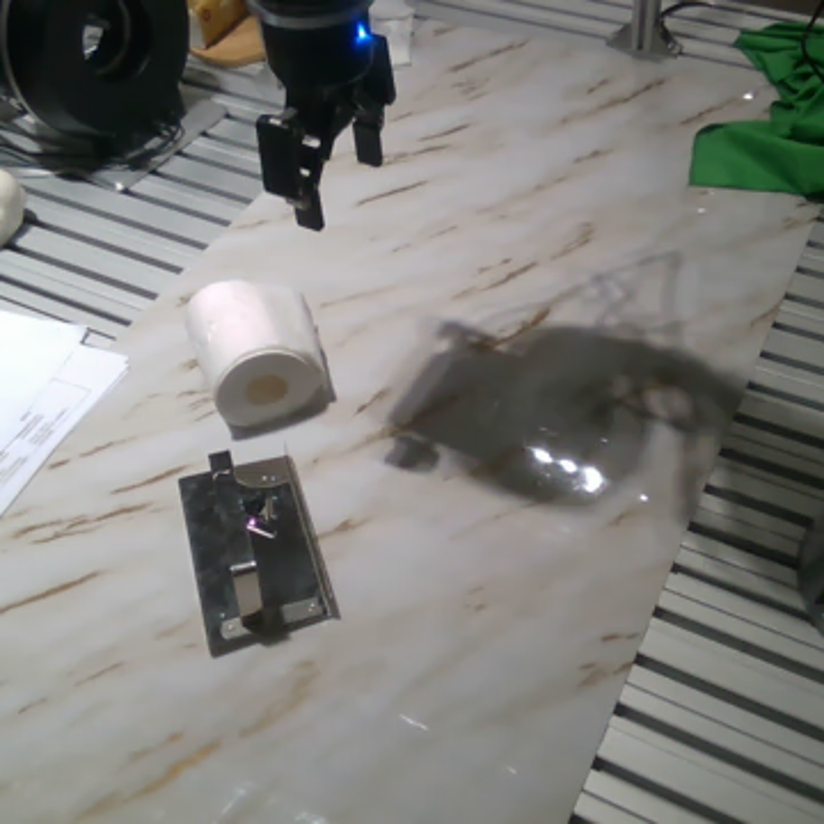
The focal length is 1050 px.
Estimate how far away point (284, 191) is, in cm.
76.5
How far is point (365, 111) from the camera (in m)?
0.812
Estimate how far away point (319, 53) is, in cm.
71.7
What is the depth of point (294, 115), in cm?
74.3
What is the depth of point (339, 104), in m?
0.765
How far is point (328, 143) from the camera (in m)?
0.772
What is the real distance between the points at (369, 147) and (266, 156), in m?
0.129
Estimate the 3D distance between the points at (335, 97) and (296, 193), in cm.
7.8
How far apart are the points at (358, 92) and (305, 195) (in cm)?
8.6
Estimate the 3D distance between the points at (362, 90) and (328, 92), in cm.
3.5
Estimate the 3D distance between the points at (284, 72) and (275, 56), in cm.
1.2
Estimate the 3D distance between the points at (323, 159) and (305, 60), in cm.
7.6
